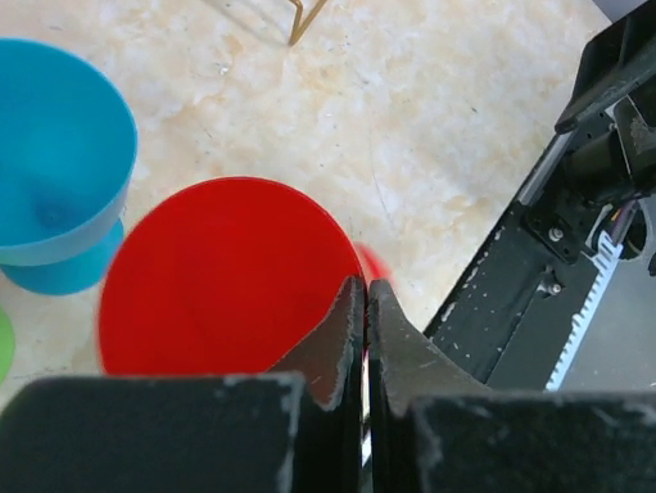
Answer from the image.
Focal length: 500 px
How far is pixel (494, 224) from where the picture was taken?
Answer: 46.4 centimeters
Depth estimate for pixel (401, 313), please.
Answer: 11.3 centimeters
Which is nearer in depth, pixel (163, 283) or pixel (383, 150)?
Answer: pixel (163, 283)
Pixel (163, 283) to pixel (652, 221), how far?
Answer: 56.9 centimeters
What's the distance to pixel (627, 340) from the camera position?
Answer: 48.1 centimeters
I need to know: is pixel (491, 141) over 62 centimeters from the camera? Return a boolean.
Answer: false
